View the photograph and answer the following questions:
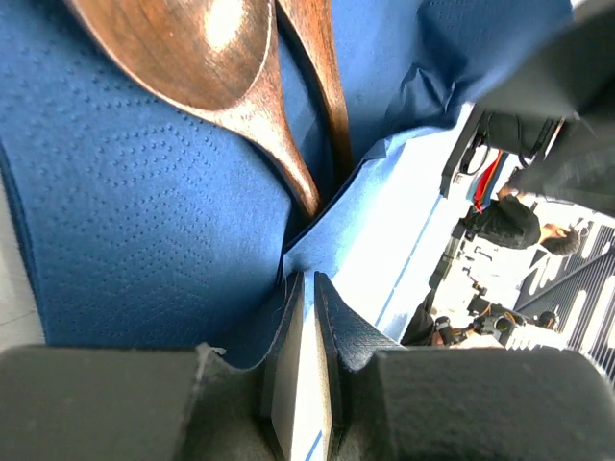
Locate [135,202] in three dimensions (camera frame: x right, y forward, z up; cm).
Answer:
(-3.2, 7.1, 0.8)

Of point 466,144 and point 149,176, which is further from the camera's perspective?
point 466,144

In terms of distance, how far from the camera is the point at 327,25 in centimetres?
9.1

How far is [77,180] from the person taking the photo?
59 mm

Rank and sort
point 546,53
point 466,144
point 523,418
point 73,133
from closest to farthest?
point 523,418 < point 73,133 < point 546,53 < point 466,144

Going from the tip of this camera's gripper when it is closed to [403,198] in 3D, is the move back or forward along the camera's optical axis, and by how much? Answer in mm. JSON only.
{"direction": "forward", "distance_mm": 114}

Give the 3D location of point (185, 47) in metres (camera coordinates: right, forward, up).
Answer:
(-0.019, 0.061, 0.034)

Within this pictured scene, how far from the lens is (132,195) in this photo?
6.9cm

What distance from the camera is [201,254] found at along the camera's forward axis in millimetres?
91

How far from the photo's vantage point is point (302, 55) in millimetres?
92

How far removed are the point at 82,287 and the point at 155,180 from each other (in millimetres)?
24

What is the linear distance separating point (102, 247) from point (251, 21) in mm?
52

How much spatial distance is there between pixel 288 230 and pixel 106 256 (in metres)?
0.064

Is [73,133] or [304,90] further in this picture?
[304,90]

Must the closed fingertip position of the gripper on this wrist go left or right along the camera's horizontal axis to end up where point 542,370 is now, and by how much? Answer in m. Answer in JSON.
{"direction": "right", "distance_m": 0.021}

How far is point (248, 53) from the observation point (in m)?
0.073

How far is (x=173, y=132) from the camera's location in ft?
0.228

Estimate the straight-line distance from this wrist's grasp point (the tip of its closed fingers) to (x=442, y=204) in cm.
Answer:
34.2

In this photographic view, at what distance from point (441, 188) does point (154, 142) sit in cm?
36.8

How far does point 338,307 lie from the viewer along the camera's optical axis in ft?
0.327

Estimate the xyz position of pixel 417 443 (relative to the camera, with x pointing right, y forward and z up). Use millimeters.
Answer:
(10, 30, -17)

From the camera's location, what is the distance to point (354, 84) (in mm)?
122

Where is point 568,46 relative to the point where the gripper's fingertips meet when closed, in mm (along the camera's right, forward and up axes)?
(122, 9, 107)

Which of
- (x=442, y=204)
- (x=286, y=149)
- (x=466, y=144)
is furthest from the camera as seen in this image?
(x=442, y=204)

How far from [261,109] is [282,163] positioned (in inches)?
0.75
